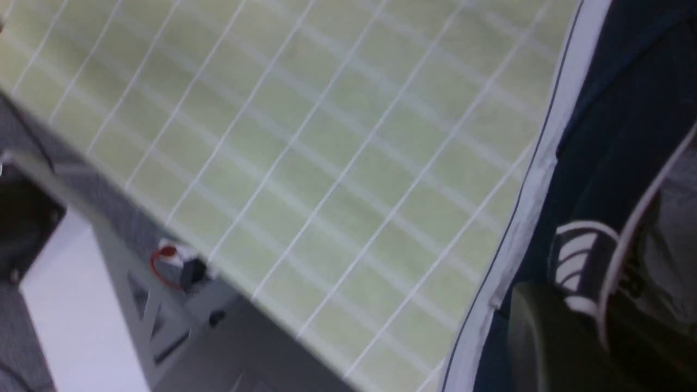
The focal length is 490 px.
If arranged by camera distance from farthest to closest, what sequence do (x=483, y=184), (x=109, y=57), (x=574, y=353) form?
(x=109, y=57) → (x=483, y=184) → (x=574, y=353)

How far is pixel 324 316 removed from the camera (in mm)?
389

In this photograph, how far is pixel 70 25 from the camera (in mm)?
438

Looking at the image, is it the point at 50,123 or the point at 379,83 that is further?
the point at 50,123

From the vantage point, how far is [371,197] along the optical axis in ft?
1.220

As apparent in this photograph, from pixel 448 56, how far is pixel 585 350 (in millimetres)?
294

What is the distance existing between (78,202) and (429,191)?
0.326 meters

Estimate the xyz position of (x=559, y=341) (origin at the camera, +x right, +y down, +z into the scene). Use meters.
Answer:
(0.038, 0.025, 0.089)

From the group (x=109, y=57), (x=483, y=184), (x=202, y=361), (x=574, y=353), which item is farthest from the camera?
(x=202, y=361)

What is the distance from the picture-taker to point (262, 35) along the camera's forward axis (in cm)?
38.5

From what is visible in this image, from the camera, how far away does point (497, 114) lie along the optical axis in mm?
344

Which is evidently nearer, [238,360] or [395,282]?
[395,282]

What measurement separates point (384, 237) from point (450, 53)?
140 mm

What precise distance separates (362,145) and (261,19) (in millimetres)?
127

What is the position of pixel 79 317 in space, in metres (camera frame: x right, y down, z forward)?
(-0.249, 0.108, 0.458)

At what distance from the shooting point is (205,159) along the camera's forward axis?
40.9cm

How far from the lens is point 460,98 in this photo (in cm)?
35.0

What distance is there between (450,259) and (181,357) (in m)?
0.327

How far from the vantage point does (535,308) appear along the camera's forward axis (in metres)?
0.103

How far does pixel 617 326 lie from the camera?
97 mm

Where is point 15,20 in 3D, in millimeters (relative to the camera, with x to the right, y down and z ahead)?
(-308, -167, 456)

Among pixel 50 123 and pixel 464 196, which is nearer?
pixel 464 196

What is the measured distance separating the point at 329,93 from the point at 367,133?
4.3 cm
